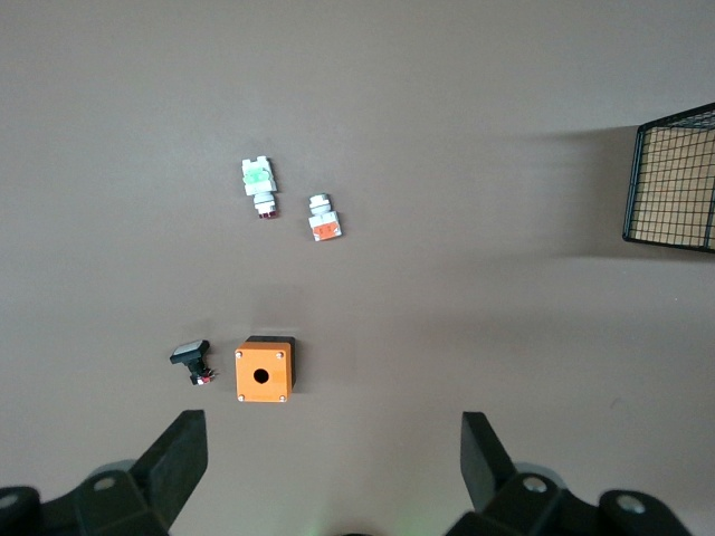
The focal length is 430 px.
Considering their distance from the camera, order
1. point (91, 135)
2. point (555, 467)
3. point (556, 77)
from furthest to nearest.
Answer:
point (555, 467)
point (91, 135)
point (556, 77)

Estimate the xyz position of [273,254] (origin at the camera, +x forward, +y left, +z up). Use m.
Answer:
(0.639, 0.129, 0.028)

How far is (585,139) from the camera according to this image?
588 millimetres

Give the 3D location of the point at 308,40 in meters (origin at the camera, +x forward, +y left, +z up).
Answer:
(0.590, 0.071, 0.318)

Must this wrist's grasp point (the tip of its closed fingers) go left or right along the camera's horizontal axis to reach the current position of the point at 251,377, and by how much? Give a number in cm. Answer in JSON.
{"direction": "left", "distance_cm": 14.2}

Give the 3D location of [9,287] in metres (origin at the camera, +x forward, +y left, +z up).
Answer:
(0.666, 0.545, -0.023)

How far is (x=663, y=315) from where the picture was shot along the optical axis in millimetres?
619

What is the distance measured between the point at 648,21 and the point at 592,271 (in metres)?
0.334

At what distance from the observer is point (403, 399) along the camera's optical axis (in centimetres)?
66.3

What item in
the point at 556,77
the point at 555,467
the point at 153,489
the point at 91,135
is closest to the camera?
the point at 153,489

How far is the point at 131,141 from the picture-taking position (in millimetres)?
623

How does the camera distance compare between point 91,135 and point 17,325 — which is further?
point 17,325

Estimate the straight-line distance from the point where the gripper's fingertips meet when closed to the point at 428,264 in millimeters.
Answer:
482

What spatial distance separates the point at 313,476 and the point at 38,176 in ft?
2.036

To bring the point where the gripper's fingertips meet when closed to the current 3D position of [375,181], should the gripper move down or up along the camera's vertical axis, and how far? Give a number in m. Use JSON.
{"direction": "up", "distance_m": 0.192}

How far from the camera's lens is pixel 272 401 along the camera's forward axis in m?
0.609

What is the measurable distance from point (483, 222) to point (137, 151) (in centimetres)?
50.9

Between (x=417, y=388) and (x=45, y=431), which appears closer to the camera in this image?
(x=417, y=388)

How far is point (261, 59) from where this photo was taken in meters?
0.597

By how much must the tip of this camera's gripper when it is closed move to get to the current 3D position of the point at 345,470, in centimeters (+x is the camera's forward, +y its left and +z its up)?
(52.3, 1.4, -25.3)

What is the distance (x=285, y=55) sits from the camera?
59.4 centimetres

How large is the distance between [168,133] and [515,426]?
2.214 feet

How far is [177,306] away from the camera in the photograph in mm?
659

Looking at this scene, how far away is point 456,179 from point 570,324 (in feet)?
0.886

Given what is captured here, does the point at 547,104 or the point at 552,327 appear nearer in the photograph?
the point at 547,104

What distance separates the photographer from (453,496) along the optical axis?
684mm

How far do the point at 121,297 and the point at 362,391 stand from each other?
1.305ft
